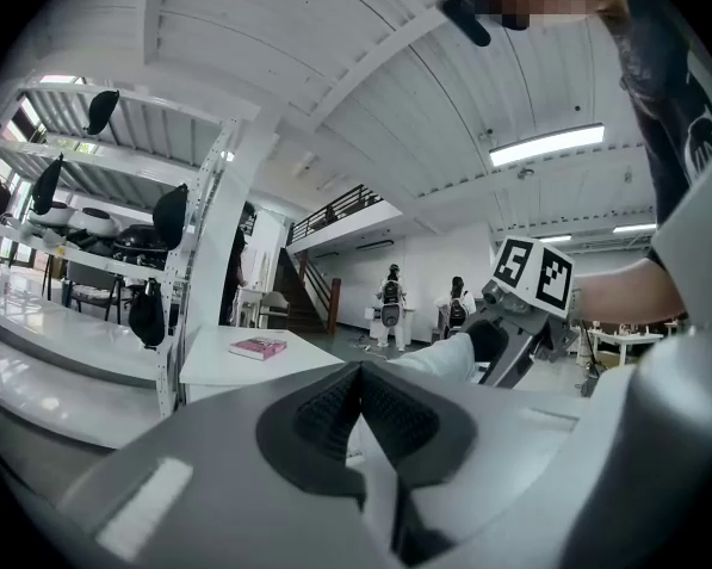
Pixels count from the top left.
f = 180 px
* **distance camera to point column 261, row 144:** 1.2 m
* **3D dist point column 313, row 354 to the railed mezzanine located at column 340, row 205:** 5.0 m
* **the railed mezzanine located at column 340, row 205 z distance from camera:** 5.0 m
* **z offset the dark staircase located at column 298, row 310 from point column 377, row 159:** 2.0 m
* **estimated depth of point column 313, row 354:** 0.8 m
* **more distant of point column 372, row 251 / point column 407, row 184:** point column 372, row 251
* **point column 377, row 159 / the dark staircase located at column 298, row 310 distance:** 3.5 m
* **depth at point column 418, row 268:** 4.1 m
